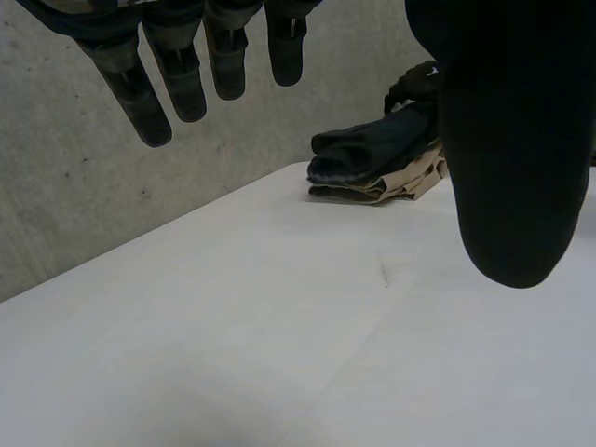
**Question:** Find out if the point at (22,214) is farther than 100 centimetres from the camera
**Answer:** No.

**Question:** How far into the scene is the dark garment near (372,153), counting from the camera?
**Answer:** The camera is 58.6 centimetres from the dark garment near (372,153).

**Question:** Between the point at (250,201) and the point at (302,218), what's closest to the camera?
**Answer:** The point at (302,218) is closest.

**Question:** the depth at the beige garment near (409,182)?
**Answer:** The depth is 60.9 centimetres.

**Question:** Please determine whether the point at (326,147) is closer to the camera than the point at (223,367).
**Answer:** No.

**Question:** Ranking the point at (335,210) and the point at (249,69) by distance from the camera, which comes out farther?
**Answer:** The point at (249,69) is more distant.

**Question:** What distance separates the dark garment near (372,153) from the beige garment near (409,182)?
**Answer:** Approximately 8.3 centimetres.

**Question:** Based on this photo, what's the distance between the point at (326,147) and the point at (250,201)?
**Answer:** approx 21.2 centimetres

